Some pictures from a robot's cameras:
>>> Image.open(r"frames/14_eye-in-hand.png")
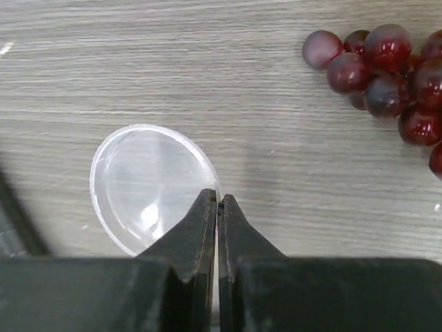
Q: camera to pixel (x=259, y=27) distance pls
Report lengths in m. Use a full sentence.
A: The estimated depth of pixel (x=259, y=27) from the camera is 0.210 meters.
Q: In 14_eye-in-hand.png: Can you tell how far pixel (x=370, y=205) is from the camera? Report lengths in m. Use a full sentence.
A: From where the picture was taken, pixel (x=370, y=205) is about 0.196 meters away.
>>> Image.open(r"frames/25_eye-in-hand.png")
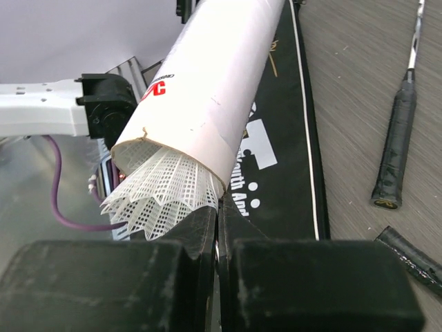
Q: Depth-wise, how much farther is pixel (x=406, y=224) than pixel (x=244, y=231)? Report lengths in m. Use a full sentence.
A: Pixel (x=406, y=224) is farther from the camera than pixel (x=244, y=231) by 0.194 meters.
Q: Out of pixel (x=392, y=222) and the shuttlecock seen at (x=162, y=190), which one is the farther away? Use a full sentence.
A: Between pixel (x=392, y=222) and the shuttlecock seen at (x=162, y=190), the more distant from the lens is pixel (x=392, y=222).
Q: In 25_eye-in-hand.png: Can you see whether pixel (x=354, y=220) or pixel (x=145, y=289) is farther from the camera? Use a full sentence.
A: Of pixel (x=354, y=220) and pixel (x=145, y=289), the camera is farther from pixel (x=354, y=220).
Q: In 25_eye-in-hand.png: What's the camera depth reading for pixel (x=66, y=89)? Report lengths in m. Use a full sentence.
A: Relative to the camera, pixel (x=66, y=89) sits at a depth of 0.329 meters.
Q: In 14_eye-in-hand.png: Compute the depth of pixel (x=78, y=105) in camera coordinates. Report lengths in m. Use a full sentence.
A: The camera sees pixel (x=78, y=105) at a depth of 0.247 meters.
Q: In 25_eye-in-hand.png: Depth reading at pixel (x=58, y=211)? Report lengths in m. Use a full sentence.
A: The distance from the camera to pixel (x=58, y=211) is 0.456 meters.
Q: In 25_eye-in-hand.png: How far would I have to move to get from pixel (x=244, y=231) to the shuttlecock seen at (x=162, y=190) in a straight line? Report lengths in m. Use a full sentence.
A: The segment joining pixel (x=244, y=231) and the shuttlecock seen at (x=162, y=190) has a length of 0.052 meters.
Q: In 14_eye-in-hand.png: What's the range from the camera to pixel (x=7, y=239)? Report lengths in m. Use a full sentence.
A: The camera sees pixel (x=7, y=239) at a depth of 0.243 meters.
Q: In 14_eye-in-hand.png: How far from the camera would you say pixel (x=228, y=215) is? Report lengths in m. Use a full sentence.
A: Measured from the camera, pixel (x=228, y=215) is 0.113 meters away.
